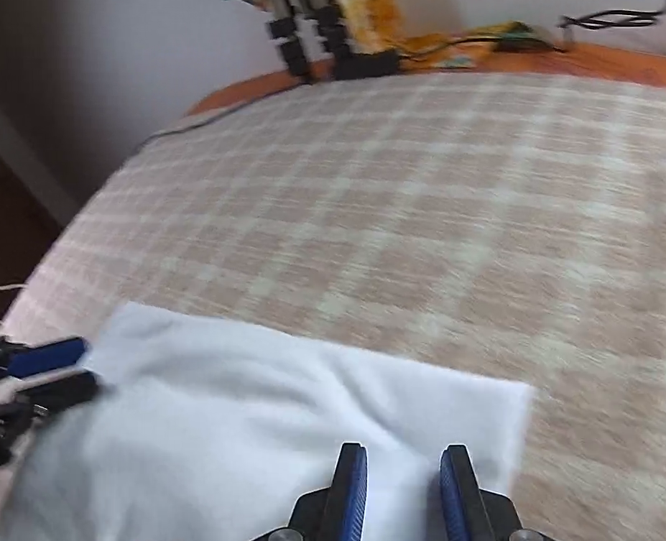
**Question:** Are the camera and the point at x=154, y=392 separated by more than 0.4 metres? (yes/no)
**Answer:** No.

**Question:** Checking: how far is the point at x=261, y=158 from my camera right now?
**Answer:** Roughly 0.315 metres.

**Question:** Which is nearer to us in this shot, the point at x=569, y=447 or the point at x=187, y=197?
**Answer:** The point at x=569, y=447.

**Question:** How much distance separates the camera from the point at x=542, y=287?
**Answer:** Roughly 0.148 metres.

